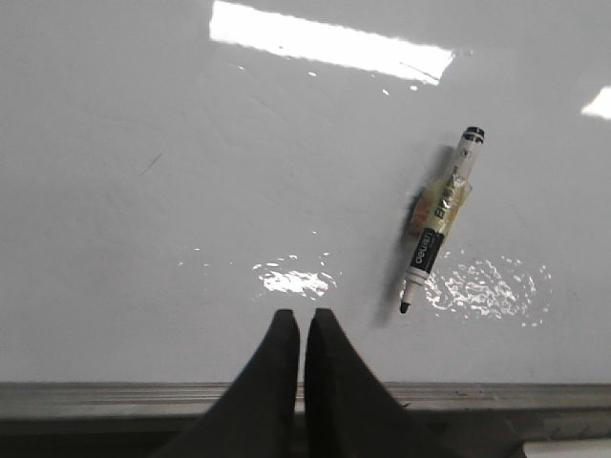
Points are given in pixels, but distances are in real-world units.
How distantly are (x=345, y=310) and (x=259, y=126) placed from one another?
0.439ft

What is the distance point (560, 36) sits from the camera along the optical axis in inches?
14.60

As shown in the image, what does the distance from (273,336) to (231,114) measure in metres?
0.222

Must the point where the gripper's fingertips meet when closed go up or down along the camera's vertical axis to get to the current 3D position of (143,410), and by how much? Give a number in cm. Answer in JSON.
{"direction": "down", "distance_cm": 8.4}

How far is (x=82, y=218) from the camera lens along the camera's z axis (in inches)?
10.68

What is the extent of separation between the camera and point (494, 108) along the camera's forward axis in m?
0.351

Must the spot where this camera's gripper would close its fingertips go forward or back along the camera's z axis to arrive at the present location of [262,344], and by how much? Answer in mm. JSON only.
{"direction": "back", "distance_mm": 23}

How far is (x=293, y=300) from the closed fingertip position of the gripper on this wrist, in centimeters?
19.0

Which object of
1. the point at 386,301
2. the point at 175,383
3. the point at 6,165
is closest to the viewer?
the point at 6,165

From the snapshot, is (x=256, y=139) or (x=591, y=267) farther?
(x=591, y=267)

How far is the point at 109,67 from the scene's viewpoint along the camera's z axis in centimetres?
27.8

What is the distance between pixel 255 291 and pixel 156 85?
0.140 m

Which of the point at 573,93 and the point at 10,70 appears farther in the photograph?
the point at 573,93

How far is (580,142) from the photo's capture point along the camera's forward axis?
0.369 m

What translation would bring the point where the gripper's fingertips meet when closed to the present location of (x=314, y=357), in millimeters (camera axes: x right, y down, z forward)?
(2, -2, -17)

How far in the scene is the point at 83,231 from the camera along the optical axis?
0.891 feet

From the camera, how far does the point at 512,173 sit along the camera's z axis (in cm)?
35.2

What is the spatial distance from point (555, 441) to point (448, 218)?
0.641 ft

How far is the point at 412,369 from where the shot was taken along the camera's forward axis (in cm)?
32.5

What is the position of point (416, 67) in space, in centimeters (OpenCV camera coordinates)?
(7.9, -10.2, 33.6)

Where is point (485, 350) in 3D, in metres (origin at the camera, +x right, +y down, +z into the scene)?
(0.128, 0.100, 0.339)

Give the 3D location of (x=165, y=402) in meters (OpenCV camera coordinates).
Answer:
(-0.083, 0.114, 0.281)

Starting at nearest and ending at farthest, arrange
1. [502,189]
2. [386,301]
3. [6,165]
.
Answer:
[6,165]
[386,301]
[502,189]

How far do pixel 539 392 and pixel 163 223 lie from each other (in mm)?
293

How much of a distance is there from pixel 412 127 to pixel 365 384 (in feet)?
0.902

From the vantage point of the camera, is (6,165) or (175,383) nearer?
(6,165)

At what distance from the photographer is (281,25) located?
311mm
